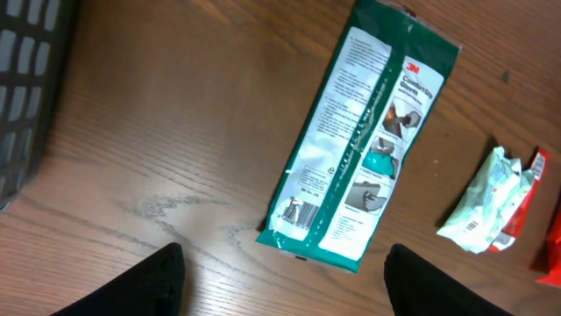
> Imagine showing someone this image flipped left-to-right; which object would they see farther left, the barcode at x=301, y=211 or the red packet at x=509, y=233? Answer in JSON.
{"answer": "the red packet"}
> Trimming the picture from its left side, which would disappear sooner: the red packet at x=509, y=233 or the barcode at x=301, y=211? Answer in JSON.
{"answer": "the barcode"}
